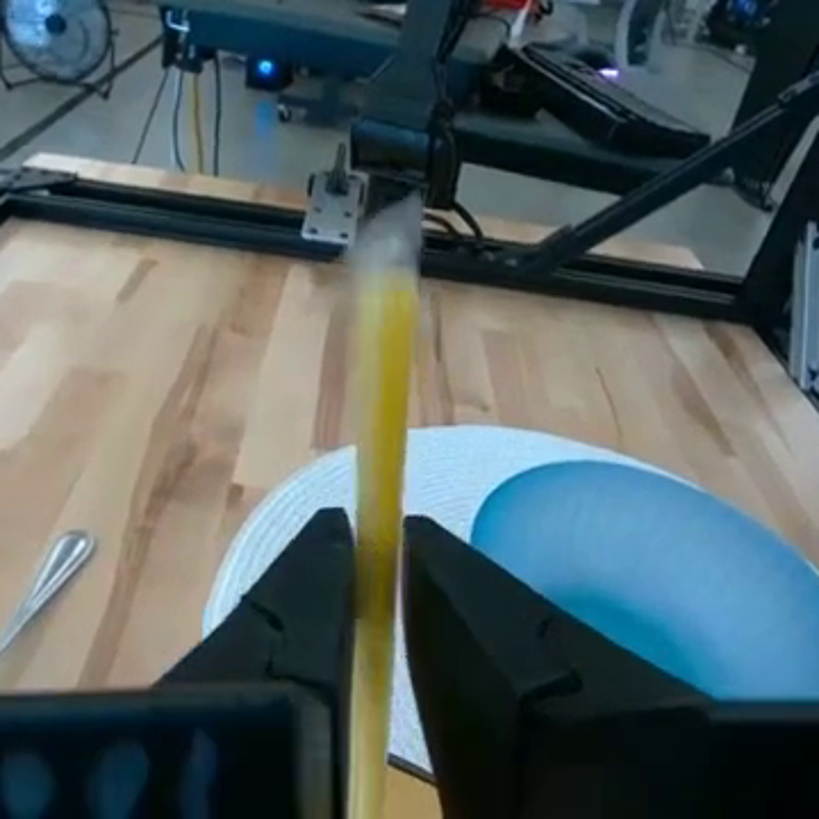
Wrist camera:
For the yellow straw near (374, 533) to get to the metal spoon near (71, 549), it must be dragged across the image to the left.
the depth move for the yellow straw near (374, 533) to reach the metal spoon near (71, 549), relative to the camera, is farther
